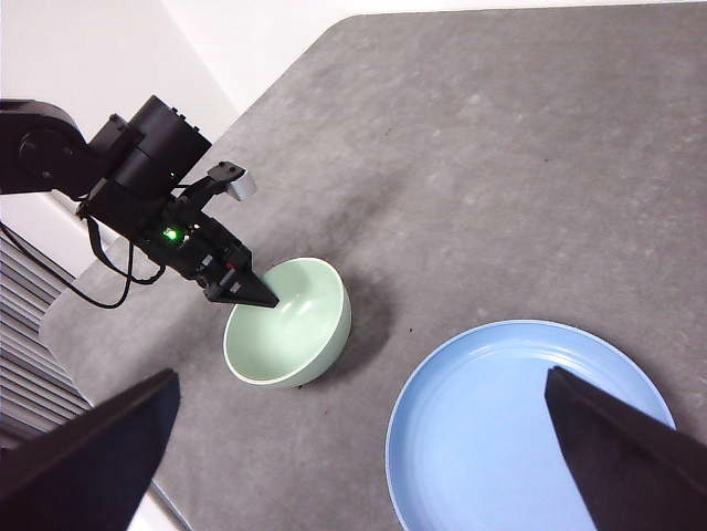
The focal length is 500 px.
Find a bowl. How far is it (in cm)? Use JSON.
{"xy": [297, 332], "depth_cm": 52.2}
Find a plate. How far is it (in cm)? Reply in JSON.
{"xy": [497, 443], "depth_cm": 38.1}
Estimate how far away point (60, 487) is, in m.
0.082
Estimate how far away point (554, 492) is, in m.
0.348
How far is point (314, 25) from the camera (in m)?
1.070
